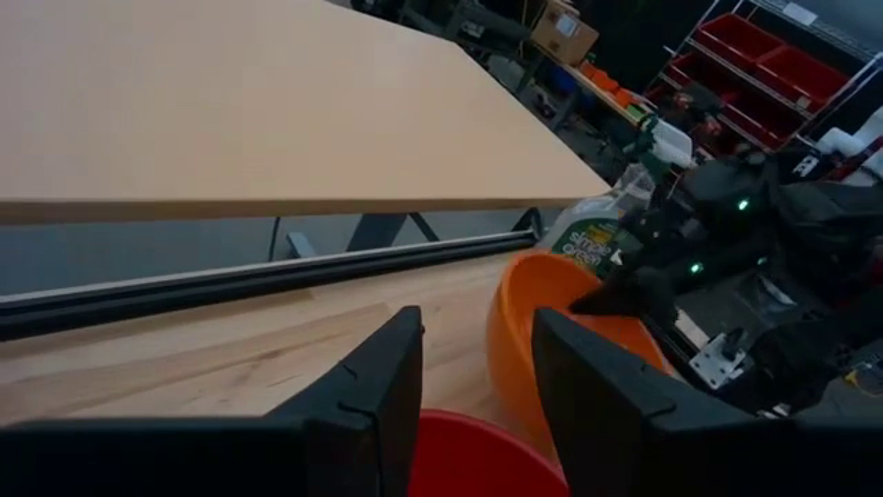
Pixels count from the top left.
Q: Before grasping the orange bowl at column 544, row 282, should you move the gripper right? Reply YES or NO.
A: YES
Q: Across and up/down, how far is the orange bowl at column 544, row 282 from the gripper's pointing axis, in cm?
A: To line the gripper up with the orange bowl at column 544, row 282 in its own frame, it should move 9.8 centimetres right and 14.3 centimetres down.
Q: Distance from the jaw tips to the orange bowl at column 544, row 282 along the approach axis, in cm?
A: The approach-axis offset between the TCP and the orange bowl at column 544, row 282 is 35.6 centimetres.
